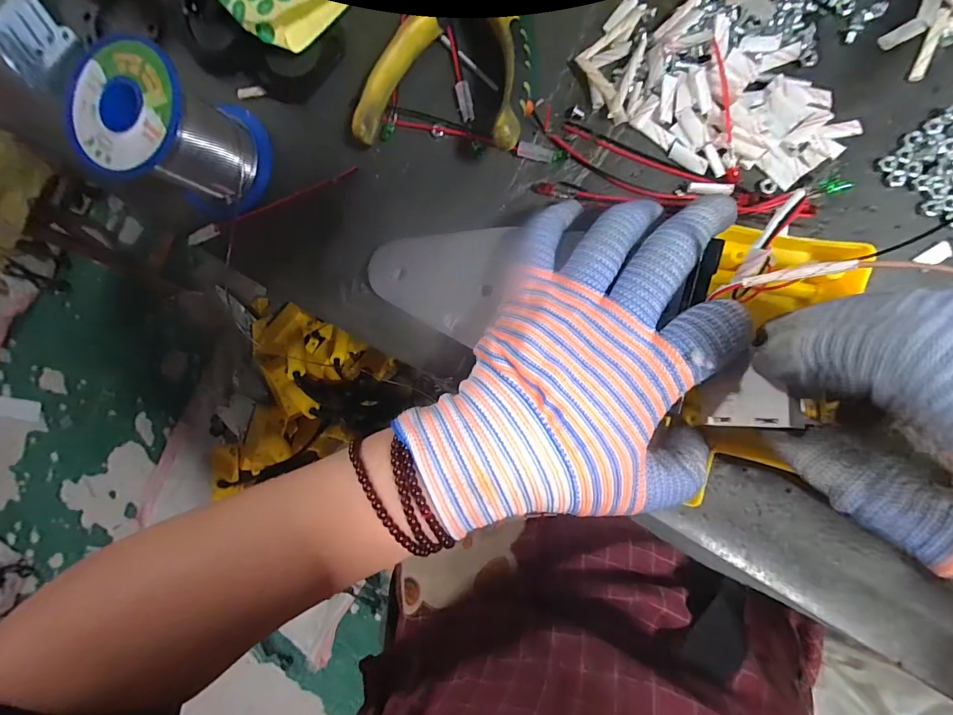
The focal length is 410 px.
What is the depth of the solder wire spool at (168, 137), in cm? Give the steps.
Endpoints: (74, 71), (255, 205)
Actual span ≈ 12.2 cm
Apparent span = √((255 - 74)² + (205 - 71)²) = 225 px
Distance from the camera = focal length · actual span / apparent span = 410 · 12.2 / 225 = 22.2 cm
